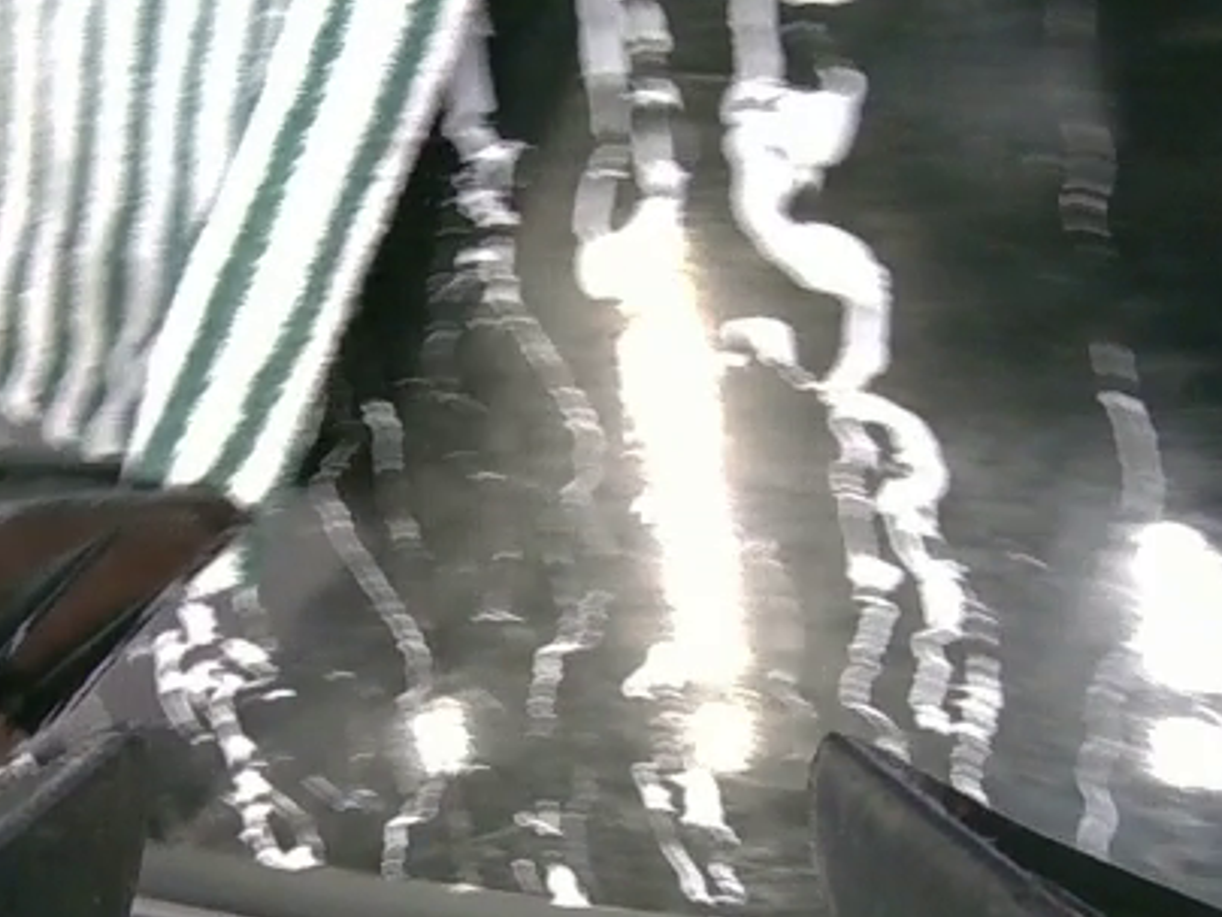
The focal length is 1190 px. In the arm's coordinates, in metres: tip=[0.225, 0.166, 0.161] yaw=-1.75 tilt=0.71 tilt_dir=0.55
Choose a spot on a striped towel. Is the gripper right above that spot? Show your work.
Striped towel: at (77, 128)
Going straight down, the gripper lands at: (807, 488)
Error right in the picture ≈ -0.198 m
Error up in the picture ≈ 0.081 m
Picture right, in the arm's axes = (cos(yaw), sin(yaw)) = (cos(-1.75), sin(-1.75)) = (-0.178, -0.984)
Picture up, in the arm's axes = (-sin(yaw), cos(yaw)) = (0.984, -0.178)
Move = error right × picture right + error up × picture up = -0.198 × (-0.178, -0.984) + 0.081 × (0.984, -0.178) = (0.115, 0.180) m
Goal = tip + move = (0.225, 0.166) + (0.115, 0.180) = (0.340, 0.346) m
Length of the move = √(0.115² + 0.180²) = 0.214 m
Lined up (within 0.02 m)? 0.214 ≥ 0.02, so no
